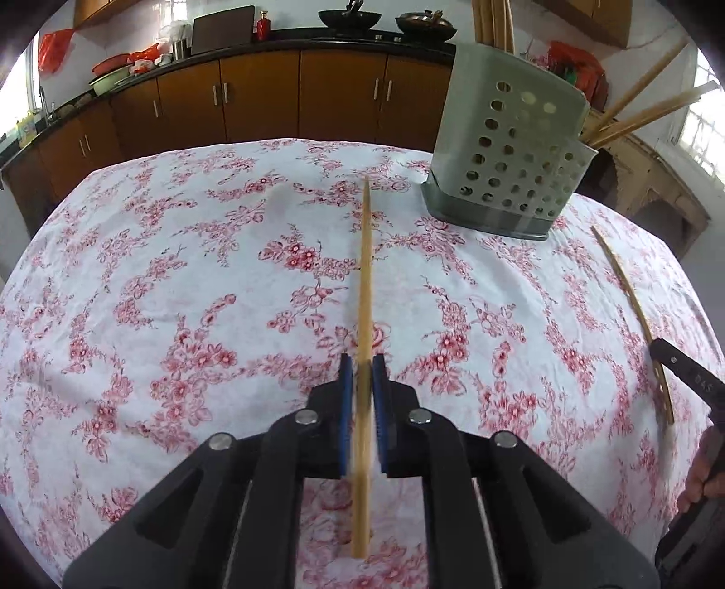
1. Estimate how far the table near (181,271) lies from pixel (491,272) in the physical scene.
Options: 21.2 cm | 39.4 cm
21.2 cm
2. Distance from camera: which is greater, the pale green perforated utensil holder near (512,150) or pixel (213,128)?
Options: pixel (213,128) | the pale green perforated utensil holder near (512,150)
pixel (213,128)
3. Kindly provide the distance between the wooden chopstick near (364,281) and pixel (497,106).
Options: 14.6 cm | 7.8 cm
14.6 cm
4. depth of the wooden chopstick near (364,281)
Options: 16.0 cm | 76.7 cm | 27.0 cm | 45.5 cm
16.0 cm
